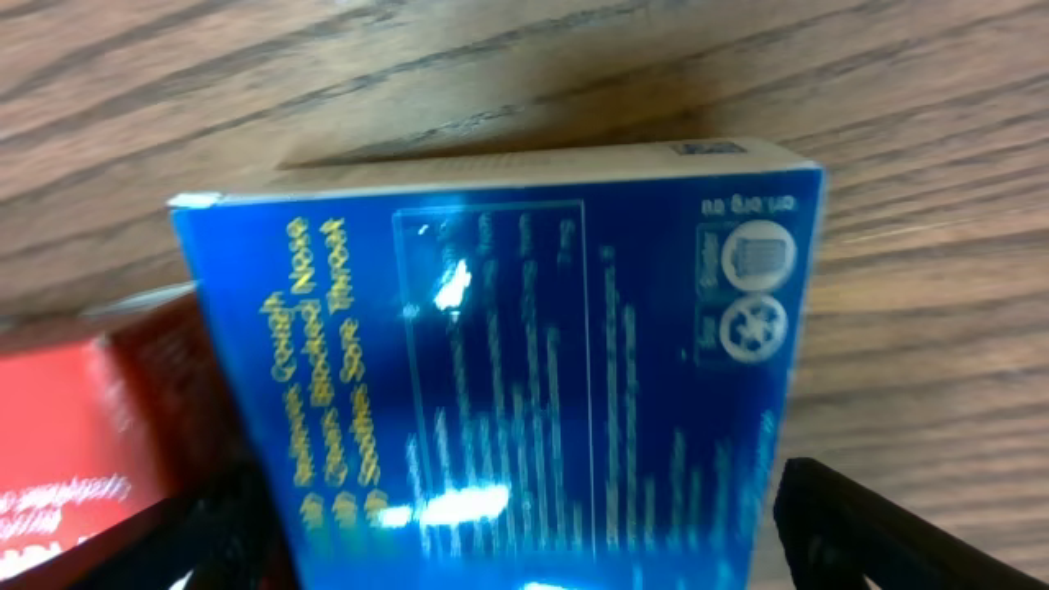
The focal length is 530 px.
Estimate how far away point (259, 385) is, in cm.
7.4
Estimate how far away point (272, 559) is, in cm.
9.0
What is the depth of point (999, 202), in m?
0.090
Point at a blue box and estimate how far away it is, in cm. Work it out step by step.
Pixel: (504, 320)
Edges: (223, 364), (790, 364)
Size in the image = 790 - 223 = 567 px
Actual size ≈ 7.7 cm
Distance = focal length × actual size / size in the image = 530 × 7.7 / 567 = 7.2 cm
